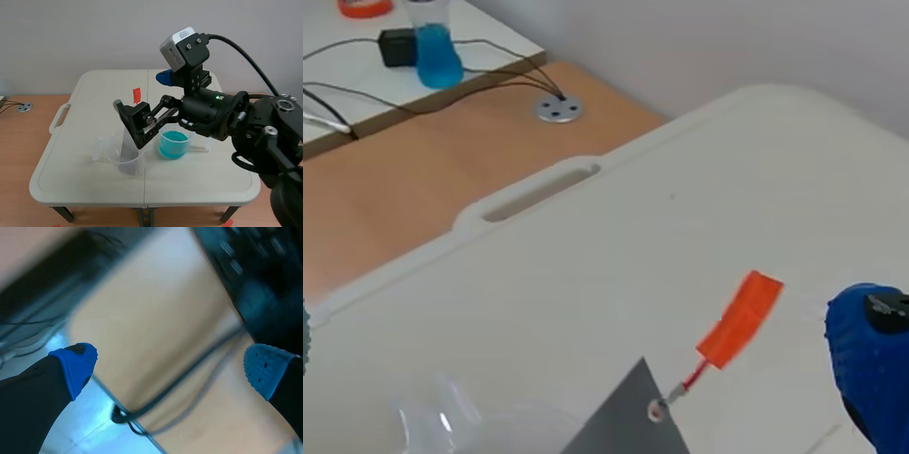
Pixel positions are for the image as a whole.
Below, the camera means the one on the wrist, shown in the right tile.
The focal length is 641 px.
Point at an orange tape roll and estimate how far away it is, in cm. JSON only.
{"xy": [365, 2], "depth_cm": 112.6}
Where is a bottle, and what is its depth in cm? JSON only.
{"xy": [422, 2], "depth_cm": 87.3}
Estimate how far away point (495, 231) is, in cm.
44.7
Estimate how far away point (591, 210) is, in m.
0.466
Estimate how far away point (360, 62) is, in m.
1.001
